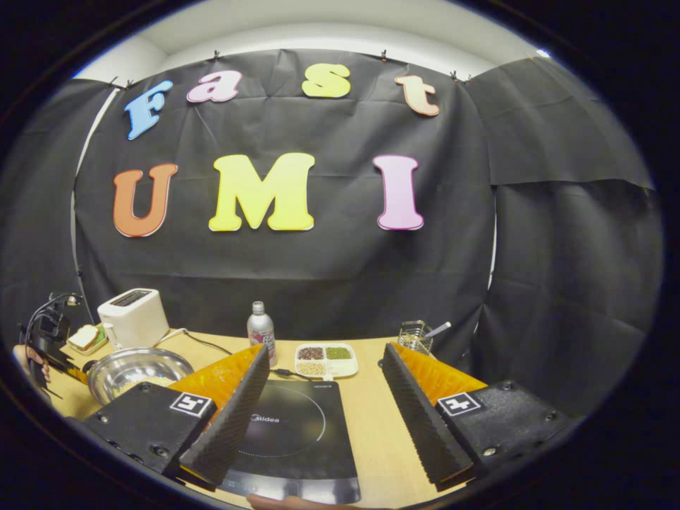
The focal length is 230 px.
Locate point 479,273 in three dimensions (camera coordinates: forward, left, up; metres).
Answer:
(0.809, -0.574, -0.083)

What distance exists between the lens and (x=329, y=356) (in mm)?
554

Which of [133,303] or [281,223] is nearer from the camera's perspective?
[133,303]

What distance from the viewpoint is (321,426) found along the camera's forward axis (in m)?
0.275

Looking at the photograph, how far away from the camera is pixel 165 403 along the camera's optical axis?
0.161ft

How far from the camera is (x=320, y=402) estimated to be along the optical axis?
1.107ft

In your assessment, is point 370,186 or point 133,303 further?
point 370,186

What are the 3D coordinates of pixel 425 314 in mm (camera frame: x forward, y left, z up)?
(817, -333, -259)

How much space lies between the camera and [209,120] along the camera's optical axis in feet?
2.094

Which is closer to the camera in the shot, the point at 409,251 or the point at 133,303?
the point at 133,303

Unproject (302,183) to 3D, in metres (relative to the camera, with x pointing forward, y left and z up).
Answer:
(0.745, 0.127, 0.281)

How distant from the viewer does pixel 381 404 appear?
0.371 m

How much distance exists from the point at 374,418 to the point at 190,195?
0.910 meters

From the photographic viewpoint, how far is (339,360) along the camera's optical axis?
53.6 cm

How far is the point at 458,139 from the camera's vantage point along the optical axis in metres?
0.770

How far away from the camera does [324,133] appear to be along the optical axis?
74.3 centimetres

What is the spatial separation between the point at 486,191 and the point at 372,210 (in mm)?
519

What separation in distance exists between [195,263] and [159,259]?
161 mm

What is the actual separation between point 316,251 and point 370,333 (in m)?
0.404

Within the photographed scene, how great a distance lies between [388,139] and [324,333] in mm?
864

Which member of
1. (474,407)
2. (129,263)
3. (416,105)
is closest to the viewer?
(474,407)

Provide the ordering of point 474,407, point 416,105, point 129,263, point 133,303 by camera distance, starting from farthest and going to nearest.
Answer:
point 416,105 > point 129,263 > point 133,303 > point 474,407

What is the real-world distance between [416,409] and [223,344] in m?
0.672
